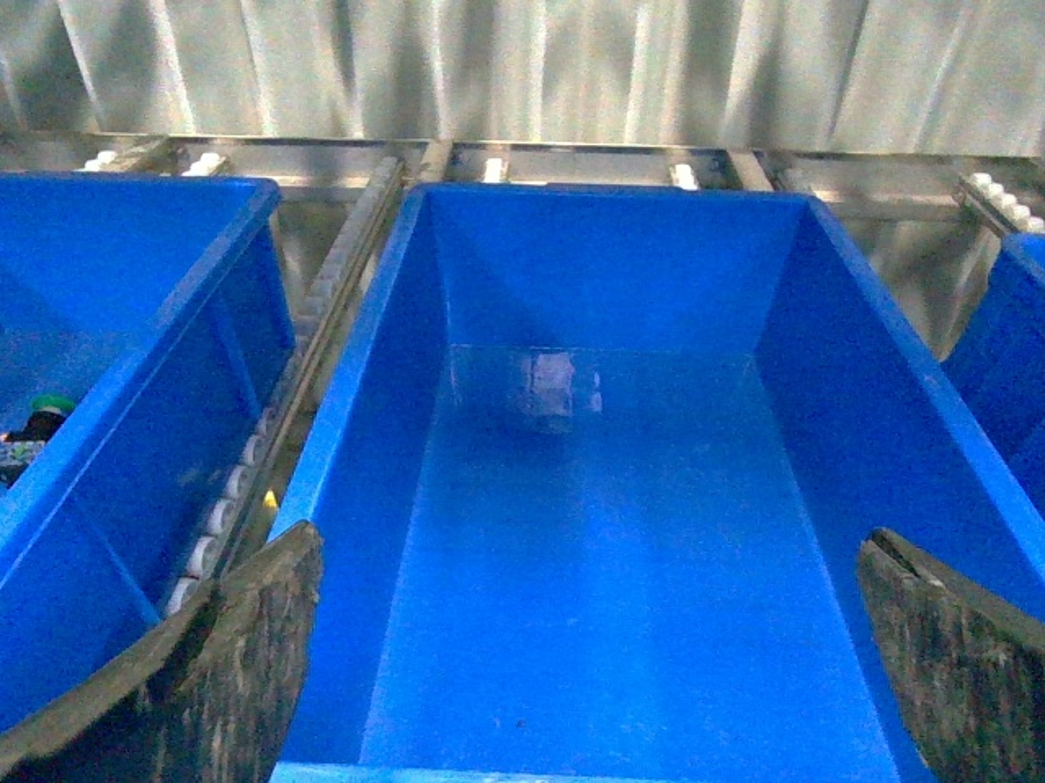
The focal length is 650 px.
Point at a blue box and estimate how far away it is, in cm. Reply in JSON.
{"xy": [622, 423], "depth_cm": 60.4}
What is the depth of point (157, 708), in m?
0.065
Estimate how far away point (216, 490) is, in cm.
49.6
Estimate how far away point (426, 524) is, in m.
0.515
